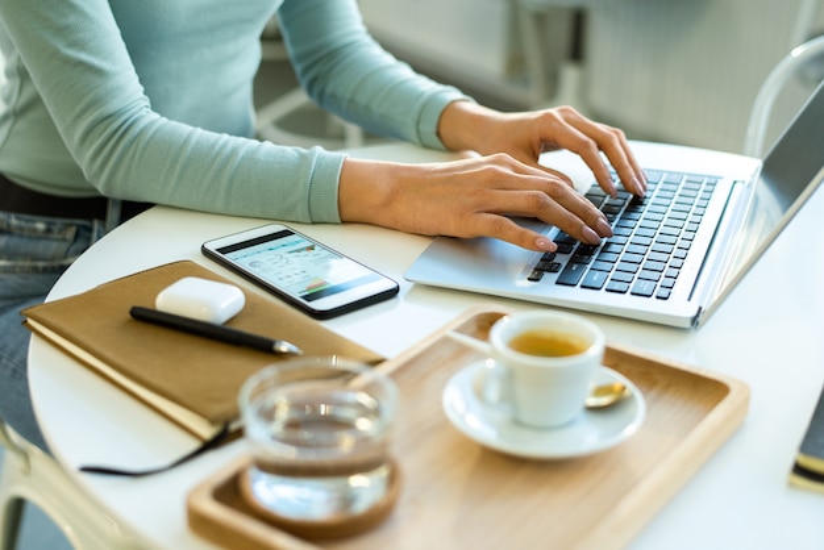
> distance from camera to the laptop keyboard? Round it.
1.14 m
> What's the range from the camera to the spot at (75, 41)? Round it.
1.15 m
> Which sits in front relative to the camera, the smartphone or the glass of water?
The glass of water
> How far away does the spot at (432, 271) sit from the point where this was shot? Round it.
1.09 m
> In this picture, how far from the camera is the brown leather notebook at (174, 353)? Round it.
0.95 m
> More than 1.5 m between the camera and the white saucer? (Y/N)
N
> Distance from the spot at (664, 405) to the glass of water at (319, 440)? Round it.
0.22 m
